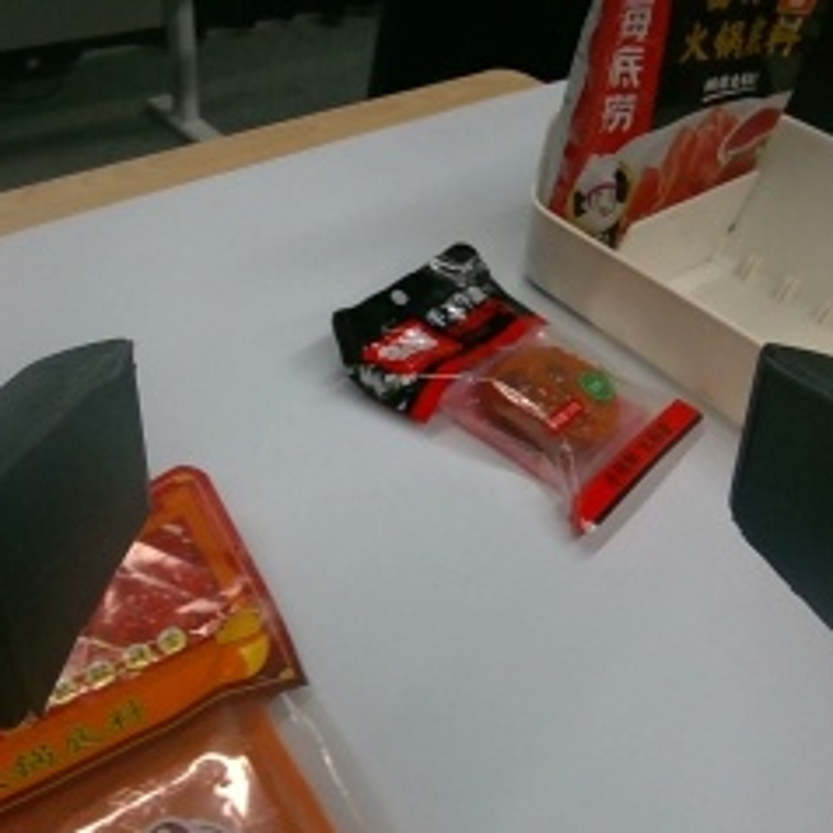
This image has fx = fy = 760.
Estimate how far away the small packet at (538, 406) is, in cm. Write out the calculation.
Real size ≈ 15.1 cm
Endpoints: (384, 295), (639, 479)
Apparent size = √((639 − 384)² + (479 − 295)²) = 314 px
Depth = focal length × real size ÷ apparent size = 760 × 15.1 ÷ 314 = 36.5 cm
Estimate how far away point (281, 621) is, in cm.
25.5
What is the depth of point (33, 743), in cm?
21.4
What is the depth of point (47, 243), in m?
0.403
